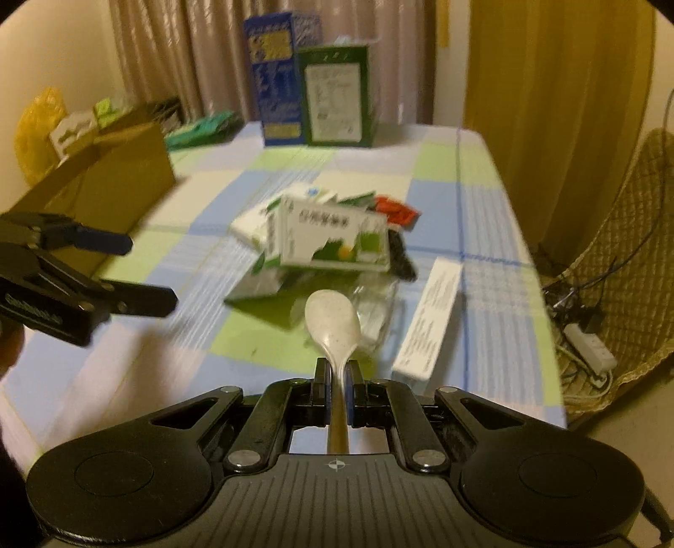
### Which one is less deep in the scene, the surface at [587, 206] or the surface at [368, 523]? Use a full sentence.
The surface at [587, 206] and the surface at [368, 523] differ in depth, and the closer of them is the surface at [368, 523].

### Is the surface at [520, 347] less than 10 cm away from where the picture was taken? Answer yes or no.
no

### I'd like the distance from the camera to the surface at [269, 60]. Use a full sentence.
The distance from the camera to the surface at [269, 60] is 44 cm.

